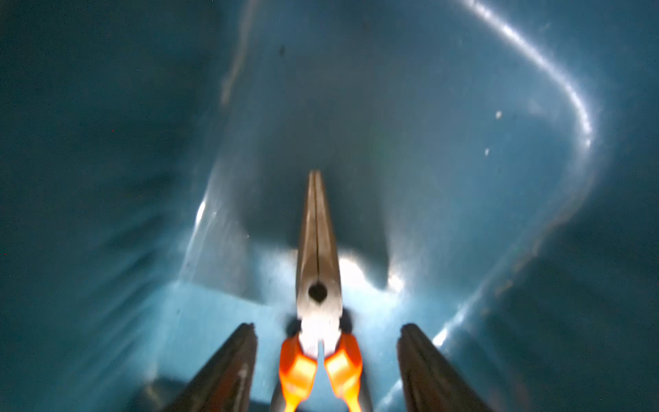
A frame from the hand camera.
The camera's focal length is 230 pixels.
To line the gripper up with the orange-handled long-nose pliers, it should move 4 millimeters left and 13 millimeters up.
